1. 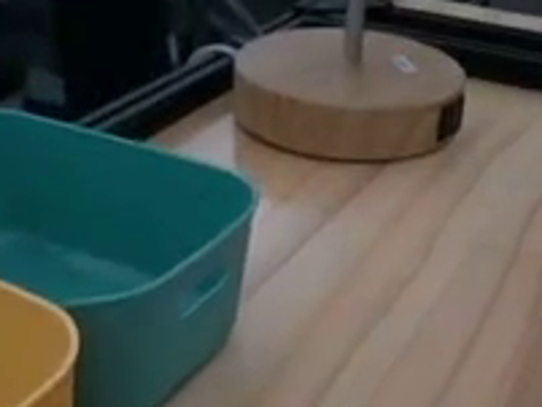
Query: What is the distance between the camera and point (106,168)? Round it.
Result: 37cm.
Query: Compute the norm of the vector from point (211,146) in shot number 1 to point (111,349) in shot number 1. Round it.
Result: 25cm.
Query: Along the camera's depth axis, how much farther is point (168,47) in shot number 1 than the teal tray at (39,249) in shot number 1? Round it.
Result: 211cm.
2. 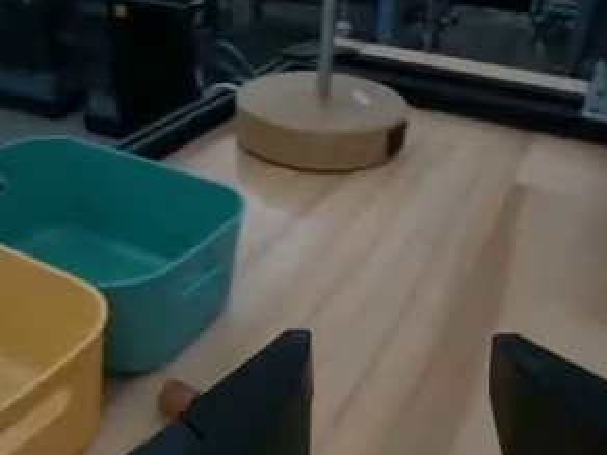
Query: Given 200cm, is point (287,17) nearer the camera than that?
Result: No.
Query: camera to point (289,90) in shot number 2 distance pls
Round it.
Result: 57cm.
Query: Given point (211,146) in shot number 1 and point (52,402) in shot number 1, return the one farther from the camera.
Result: Point (211,146) in shot number 1.
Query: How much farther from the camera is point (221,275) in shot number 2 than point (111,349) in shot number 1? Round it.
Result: 6cm.
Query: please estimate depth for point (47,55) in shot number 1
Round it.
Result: 269cm.
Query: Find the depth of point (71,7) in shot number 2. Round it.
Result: 262cm.
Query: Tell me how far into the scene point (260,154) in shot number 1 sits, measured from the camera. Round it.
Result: 51cm.
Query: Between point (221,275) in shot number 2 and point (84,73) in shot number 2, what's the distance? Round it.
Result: 260cm.
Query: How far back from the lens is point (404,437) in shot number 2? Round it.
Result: 29cm.
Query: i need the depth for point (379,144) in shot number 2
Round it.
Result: 52cm.
